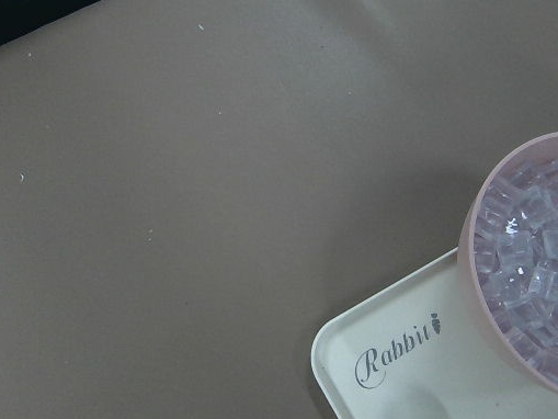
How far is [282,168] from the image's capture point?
0.457 meters

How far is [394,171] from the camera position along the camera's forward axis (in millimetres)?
463

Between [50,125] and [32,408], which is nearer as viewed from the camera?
[32,408]

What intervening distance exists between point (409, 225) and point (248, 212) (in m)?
0.141

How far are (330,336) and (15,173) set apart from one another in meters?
0.300

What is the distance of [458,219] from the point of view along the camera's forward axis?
0.451 meters

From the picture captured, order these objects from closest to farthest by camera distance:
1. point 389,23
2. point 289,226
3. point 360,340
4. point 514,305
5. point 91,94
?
point 514,305 → point 360,340 → point 289,226 → point 91,94 → point 389,23

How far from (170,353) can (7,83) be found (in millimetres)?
287

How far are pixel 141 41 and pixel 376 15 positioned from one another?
23.1cm

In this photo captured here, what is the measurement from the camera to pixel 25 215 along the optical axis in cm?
42.9

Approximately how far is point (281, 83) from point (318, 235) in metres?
0.151

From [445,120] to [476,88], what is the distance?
4.9cm

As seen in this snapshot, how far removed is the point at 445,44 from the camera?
51.1 centimetres

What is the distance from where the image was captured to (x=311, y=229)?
440 mm

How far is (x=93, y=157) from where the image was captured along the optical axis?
1.476 ft

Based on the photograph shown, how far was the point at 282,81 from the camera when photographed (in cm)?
48.6

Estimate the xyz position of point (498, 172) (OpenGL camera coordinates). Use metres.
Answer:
(0.157, 0.026, -0.364)

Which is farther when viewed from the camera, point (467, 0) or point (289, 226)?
point (467, 0)

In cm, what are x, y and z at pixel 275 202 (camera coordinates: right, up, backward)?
(-0.3, 0.6, -44.6)

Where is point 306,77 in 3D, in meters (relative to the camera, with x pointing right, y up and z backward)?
(0.026, 0.125, -0.489)

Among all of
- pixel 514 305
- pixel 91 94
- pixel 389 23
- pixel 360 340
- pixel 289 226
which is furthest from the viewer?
pixel 389 23

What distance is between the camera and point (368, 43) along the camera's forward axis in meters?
0.506
